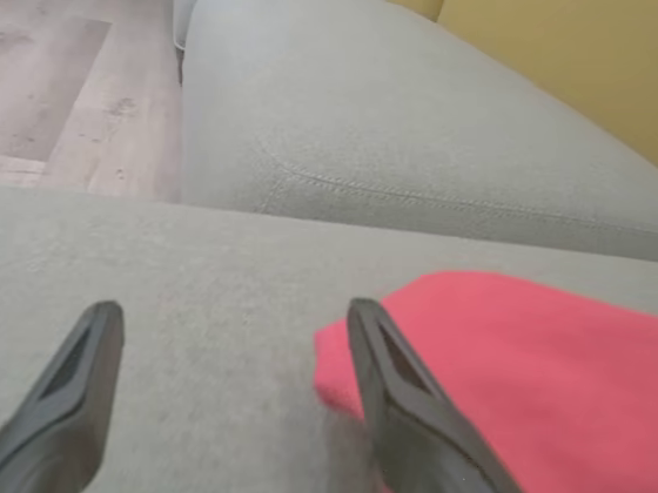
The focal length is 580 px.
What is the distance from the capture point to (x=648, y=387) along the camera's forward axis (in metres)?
0.176

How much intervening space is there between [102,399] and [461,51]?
1048 millimetres

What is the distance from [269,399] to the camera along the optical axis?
0.201 metres

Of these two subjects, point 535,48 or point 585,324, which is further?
point 535,48

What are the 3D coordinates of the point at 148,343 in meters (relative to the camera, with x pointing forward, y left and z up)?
(0.208, 0.068, -0.037)

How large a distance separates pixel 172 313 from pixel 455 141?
0.442 metres

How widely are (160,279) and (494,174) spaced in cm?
41.3

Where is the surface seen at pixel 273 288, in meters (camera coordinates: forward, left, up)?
(0.263, 0.026, -0.019)

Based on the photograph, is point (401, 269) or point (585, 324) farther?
point (401, 269)

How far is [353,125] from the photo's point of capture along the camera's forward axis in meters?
0.582

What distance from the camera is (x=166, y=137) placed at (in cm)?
129.3

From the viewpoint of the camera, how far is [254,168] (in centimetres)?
53.0

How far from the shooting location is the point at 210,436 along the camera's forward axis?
0.180 metres

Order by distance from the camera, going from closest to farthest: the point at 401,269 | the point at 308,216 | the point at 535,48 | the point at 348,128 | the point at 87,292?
the point at 87,292 → the point at 401,269 → the point at 308,216 → the point at 348,128 → the point at 535,48

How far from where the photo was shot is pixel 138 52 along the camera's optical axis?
1.818 metres

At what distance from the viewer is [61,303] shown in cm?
21.3

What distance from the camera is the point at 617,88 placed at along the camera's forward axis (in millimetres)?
940

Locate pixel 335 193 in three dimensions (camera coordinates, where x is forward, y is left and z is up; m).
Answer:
(0.510, -0.004, 0.046)

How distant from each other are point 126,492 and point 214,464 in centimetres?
2.8

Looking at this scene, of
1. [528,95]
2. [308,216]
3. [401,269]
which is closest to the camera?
[401,269]

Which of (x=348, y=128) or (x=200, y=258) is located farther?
(x=348, y=128)

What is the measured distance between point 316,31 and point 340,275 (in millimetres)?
651

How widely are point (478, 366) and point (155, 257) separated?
6.15 inches
